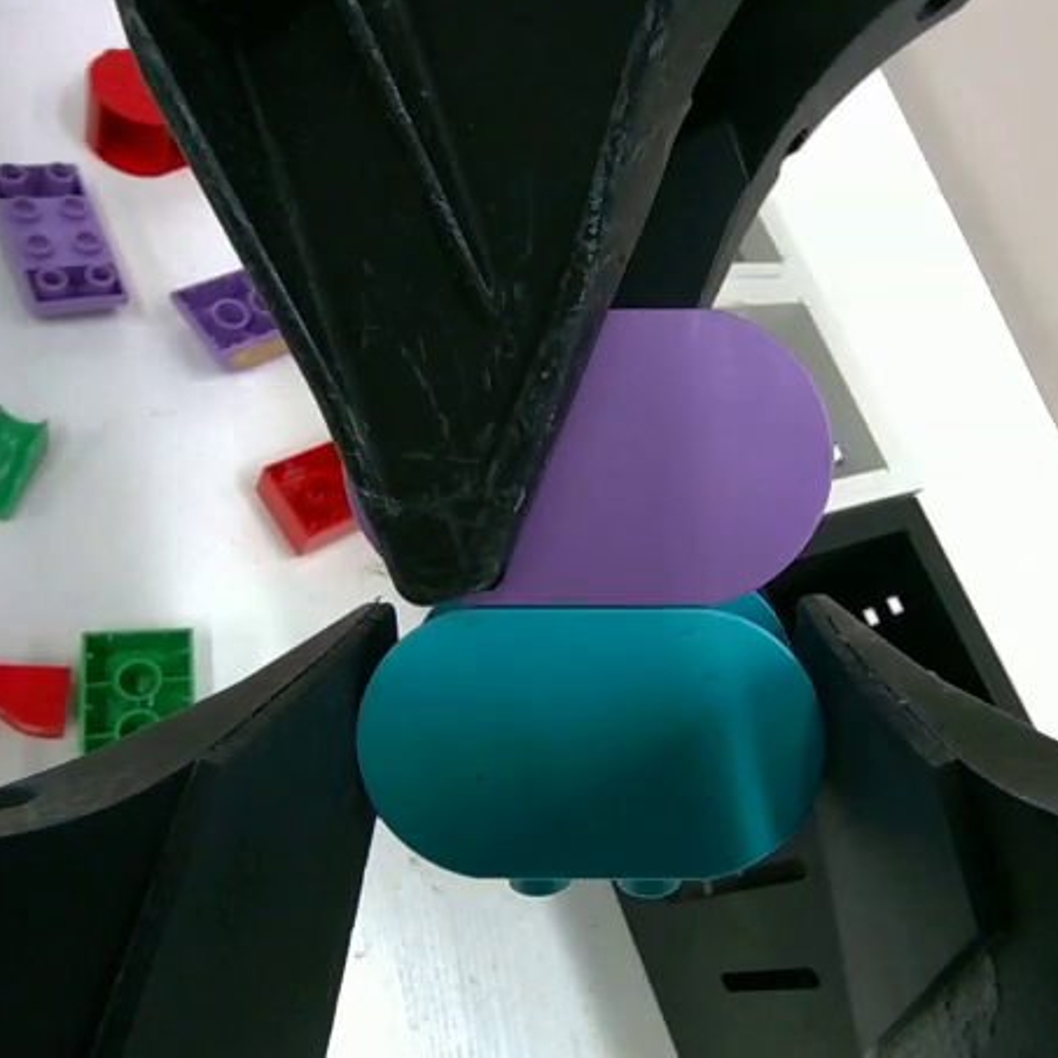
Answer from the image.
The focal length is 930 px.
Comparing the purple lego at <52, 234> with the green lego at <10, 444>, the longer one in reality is the purple lego.
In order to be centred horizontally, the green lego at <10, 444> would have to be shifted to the right.
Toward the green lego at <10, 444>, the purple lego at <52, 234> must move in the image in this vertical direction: down.
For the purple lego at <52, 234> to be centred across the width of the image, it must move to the right.
